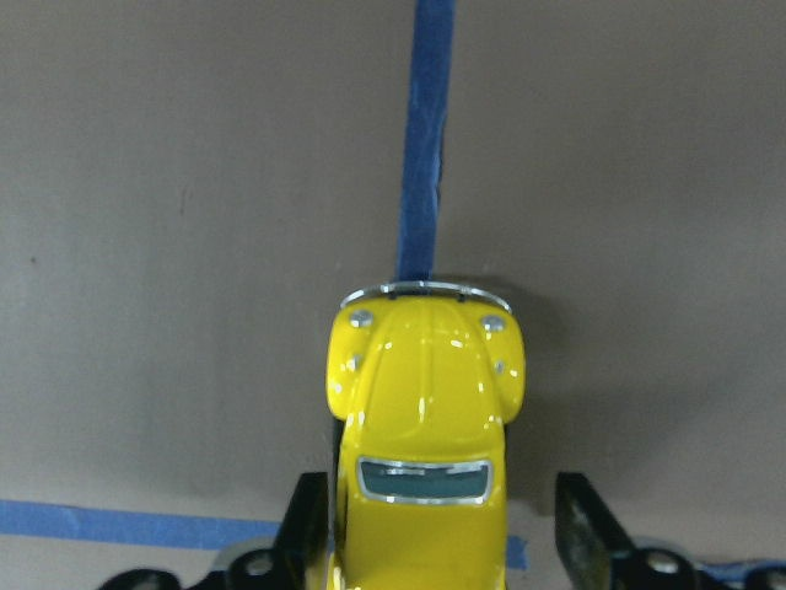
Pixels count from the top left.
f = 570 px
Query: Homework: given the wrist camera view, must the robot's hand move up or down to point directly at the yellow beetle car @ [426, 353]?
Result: up
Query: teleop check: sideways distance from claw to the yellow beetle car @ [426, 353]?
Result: 0.5 cm left
